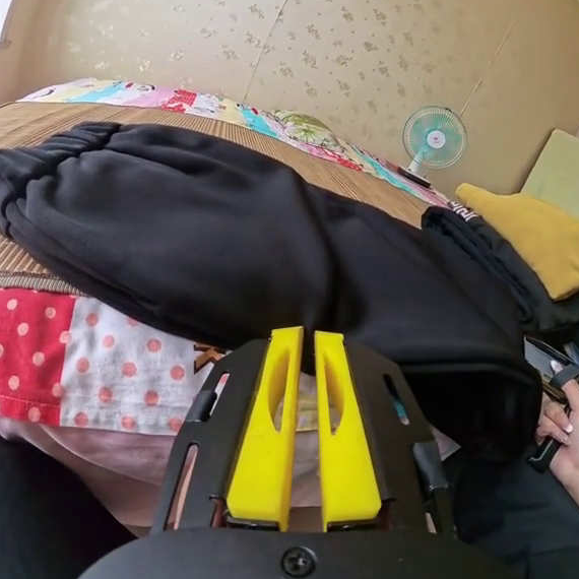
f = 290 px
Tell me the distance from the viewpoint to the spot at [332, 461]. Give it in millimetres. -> 65 millimetres
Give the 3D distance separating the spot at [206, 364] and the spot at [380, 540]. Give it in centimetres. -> 12.1 centimetres
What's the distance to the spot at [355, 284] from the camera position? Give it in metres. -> 0.189 metres
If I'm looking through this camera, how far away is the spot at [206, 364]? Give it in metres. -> 0.144 metres
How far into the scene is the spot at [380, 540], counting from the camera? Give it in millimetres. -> 40 millimetres
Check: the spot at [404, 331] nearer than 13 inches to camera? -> yes
